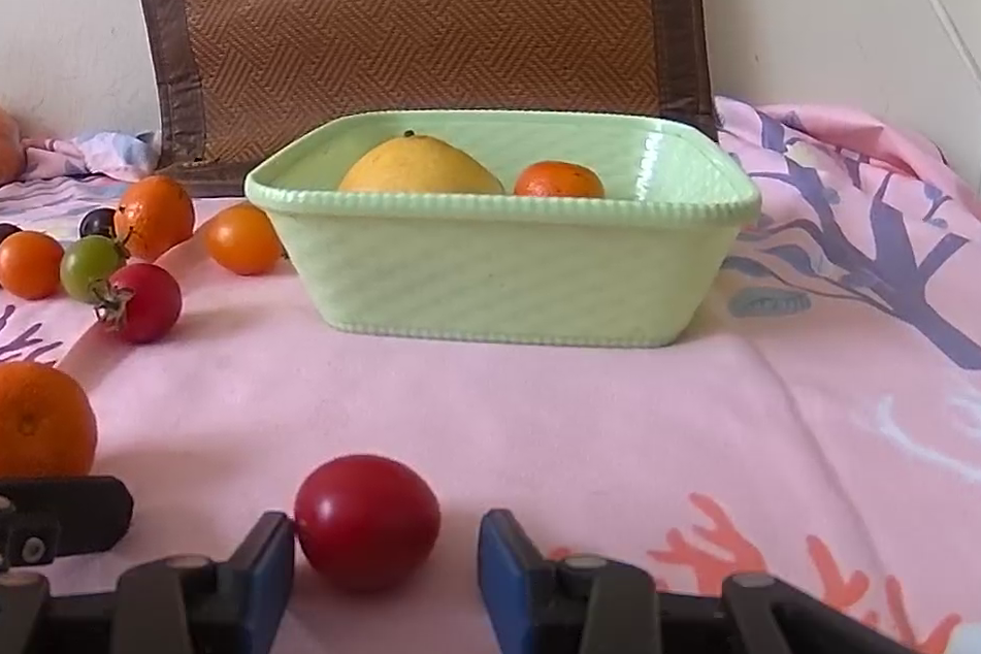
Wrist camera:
Query: I need the large yellow fruit at (x=414, y=162) at the orange at (x=25, y=418). Do I move it left or right in the picture?
Result: Left.
Query: Quick one: in the image, is the large yellow fruit at (x=414, y=162) down or up from the red tomato at (x=368, y=521)?
Result: Up.
Query: When the red tomato at (x=368, y=521) is moved to the orange at (x=25, y=418), is the motion up or down in the image?
Result: Up.
Query: Would you say the red tomato at (x=368, y=521) is narrower than 7 cm?
Result: Yes.
Query: The large yellow fruit at (x=414, y=162) is fixed. To meet it, should the red tomato at (x=368, y=521) go farther from the camera or closer to the camera? Reply with one of those two words.
Result: Farther.
Query: left or right: which way does the orange at (x=25, y=418) go to reach the red tomato at (x=368, y=521)?
Result: Right.
